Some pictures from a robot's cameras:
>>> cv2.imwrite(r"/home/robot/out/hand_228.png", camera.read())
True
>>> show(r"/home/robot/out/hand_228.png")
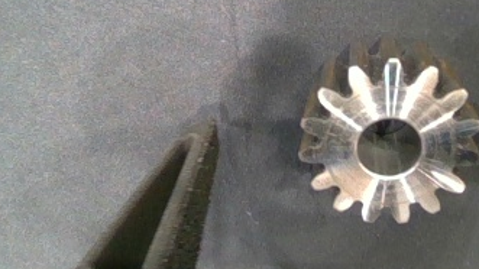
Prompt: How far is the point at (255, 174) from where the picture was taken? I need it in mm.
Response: 142

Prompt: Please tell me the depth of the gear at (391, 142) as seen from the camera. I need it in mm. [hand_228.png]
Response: 109

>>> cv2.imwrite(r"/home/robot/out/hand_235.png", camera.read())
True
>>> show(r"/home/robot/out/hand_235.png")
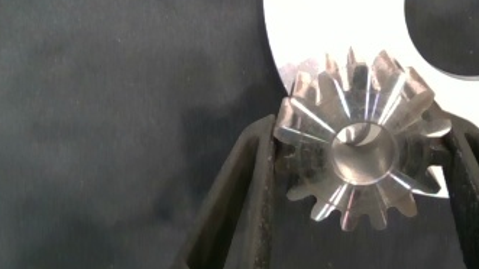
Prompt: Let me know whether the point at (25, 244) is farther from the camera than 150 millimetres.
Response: Yes

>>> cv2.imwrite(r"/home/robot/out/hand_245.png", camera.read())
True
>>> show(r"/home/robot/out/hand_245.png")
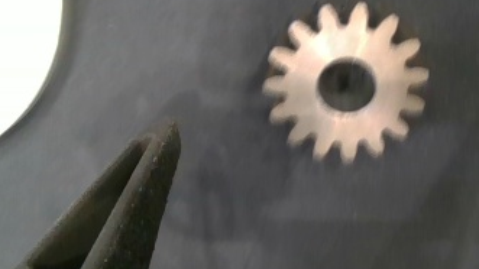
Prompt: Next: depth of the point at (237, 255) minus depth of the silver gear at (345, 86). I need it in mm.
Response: 43

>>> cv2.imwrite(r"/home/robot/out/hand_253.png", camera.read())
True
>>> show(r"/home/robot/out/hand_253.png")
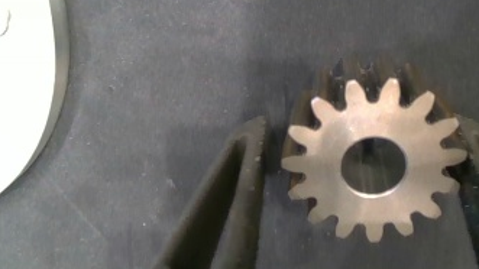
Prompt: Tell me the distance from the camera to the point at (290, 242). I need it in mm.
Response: 147

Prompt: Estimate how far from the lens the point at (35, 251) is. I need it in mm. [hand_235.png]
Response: 207

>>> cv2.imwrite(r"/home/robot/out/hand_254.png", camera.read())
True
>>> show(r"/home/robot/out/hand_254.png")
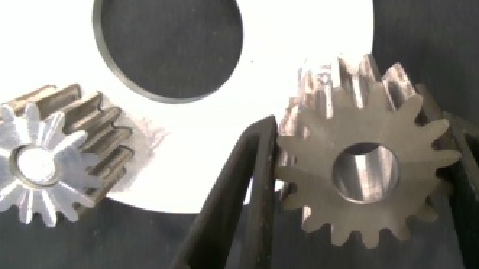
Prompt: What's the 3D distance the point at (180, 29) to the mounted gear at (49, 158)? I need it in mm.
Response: 60

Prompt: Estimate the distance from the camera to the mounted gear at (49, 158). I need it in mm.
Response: 153

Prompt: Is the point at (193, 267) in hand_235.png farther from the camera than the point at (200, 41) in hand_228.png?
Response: No

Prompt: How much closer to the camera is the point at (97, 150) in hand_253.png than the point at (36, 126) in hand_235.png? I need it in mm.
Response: 41

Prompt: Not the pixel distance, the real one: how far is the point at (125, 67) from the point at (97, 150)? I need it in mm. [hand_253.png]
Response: 28

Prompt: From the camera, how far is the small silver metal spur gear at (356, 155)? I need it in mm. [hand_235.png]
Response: 106

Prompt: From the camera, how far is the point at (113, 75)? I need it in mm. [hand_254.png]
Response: 172

